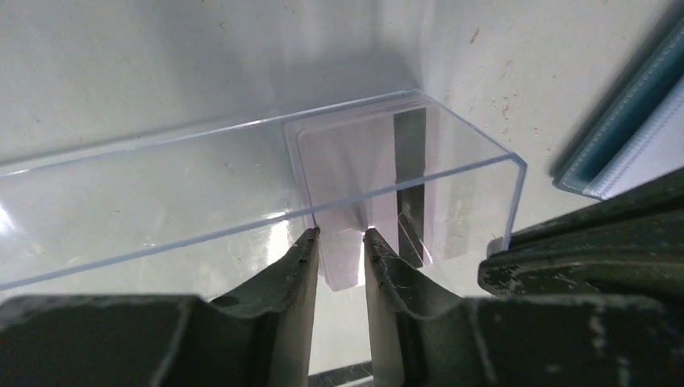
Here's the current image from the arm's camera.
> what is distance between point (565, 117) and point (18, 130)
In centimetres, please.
Best guess: 22.5 centimetres.
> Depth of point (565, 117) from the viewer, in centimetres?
Maybe 17.0 centimetres.
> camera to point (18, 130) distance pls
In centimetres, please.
Its depth is about 11.4 centimetres.
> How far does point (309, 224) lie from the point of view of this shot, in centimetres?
Looks like 15.8 centimetres.
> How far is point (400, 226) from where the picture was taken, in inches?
About 6.2 inches.
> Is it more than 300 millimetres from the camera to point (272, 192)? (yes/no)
no
